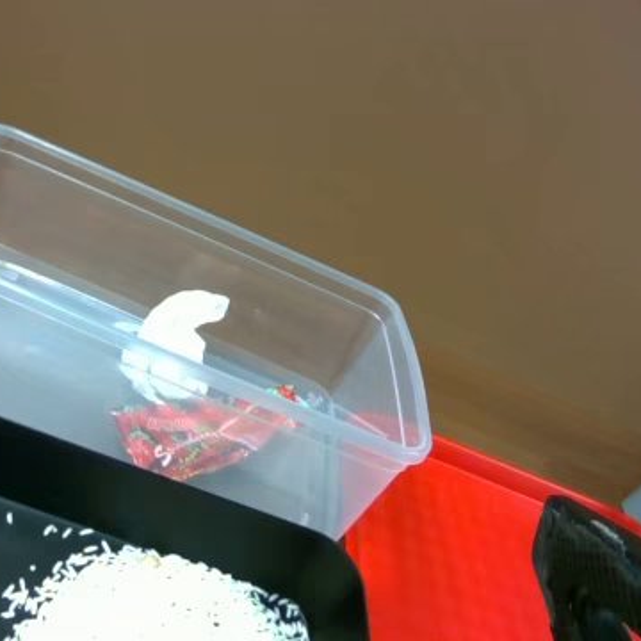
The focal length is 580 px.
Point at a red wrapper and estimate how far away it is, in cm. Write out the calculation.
Pixel: (189, 438)
Endpoints: (126, 445), (273, 434)
Span in the image = √((273 - 126)² + (445 - 434)²) = 147 px
Real span ≈ 7.3 cm
Distance = focal length × real span / span in the image = 580 × 7.3 / 147 = 28.8 cm
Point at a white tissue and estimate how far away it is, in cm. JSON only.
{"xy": [193, 308], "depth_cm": 38.0}
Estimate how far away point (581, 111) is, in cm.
52.3
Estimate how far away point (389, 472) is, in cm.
26.9
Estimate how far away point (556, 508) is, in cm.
8.9
